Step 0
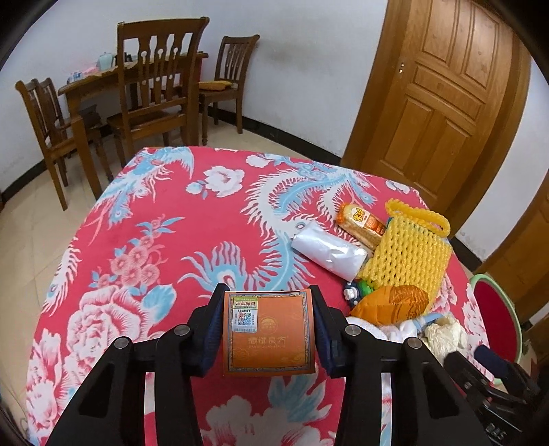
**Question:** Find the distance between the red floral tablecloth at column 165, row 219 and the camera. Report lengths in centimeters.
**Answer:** 22.0 centimetres

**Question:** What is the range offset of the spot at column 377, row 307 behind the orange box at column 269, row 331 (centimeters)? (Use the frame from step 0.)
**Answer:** 4.0 centimetres

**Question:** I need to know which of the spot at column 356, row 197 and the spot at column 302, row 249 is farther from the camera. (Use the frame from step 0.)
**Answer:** the spot at column 356, row 197

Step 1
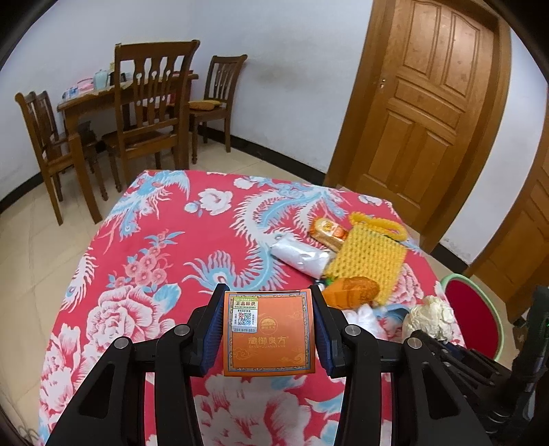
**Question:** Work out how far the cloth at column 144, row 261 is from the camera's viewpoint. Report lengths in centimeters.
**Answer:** 23.1 centimetres

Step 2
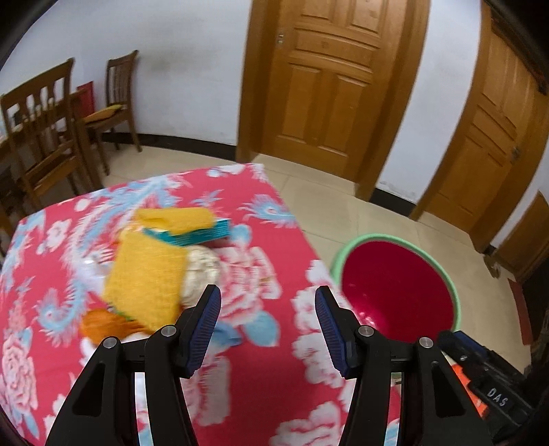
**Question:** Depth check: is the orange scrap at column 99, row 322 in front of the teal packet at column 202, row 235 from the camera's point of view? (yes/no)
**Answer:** yes

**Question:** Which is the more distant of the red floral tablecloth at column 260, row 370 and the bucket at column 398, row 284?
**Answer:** the bucket

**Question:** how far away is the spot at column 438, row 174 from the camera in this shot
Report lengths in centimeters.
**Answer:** 103.0 centimetres

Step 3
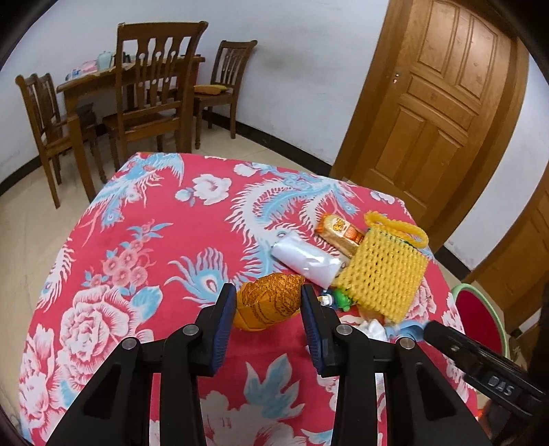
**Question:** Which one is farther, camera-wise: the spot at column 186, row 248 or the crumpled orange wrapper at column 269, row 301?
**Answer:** the spot at column 186, row 248

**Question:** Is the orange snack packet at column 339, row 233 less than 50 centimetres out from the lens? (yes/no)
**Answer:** yes

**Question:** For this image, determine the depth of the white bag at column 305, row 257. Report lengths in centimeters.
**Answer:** 21.0 centimetres

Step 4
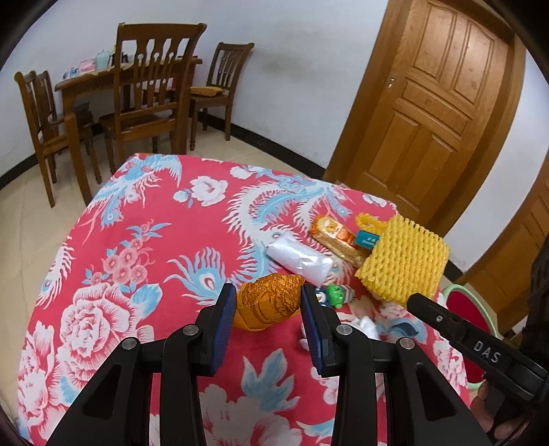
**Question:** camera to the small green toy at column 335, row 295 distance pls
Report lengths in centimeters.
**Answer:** 20.6 centimetres

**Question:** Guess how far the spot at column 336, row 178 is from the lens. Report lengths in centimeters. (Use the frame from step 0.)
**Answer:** 34.0 centimetres

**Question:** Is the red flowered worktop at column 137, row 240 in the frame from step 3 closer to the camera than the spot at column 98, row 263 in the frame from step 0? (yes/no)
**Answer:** no

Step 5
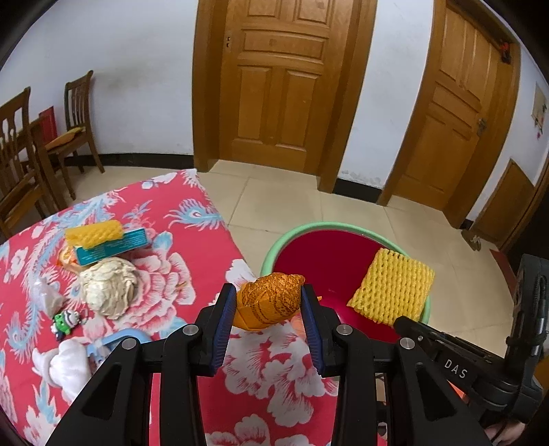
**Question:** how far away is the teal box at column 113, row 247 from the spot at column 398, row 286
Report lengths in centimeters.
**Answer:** 30.4 centimetres

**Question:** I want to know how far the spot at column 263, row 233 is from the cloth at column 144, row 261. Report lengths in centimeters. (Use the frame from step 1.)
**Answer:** 16.8 centimetres

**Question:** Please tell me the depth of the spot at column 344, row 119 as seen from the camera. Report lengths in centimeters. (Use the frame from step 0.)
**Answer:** 122.7 centimetres

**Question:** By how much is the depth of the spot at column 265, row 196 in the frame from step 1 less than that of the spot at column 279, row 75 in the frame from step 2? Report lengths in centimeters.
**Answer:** 76.2 centimetres

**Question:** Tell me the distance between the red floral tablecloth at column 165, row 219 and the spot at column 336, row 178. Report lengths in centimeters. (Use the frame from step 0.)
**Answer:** 27.2 centimetres

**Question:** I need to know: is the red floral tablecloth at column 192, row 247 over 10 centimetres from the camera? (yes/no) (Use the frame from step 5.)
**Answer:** yes

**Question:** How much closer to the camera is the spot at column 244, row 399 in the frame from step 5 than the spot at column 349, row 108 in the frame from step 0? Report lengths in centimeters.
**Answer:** 101.6 centimetres

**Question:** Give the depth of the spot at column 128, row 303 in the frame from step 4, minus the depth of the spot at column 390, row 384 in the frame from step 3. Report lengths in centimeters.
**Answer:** 10.8 centimetres

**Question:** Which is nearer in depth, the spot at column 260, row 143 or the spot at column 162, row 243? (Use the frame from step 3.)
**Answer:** the spot at column 162, row 243

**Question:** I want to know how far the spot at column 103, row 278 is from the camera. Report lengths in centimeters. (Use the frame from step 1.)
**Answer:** 19.7 centimetres

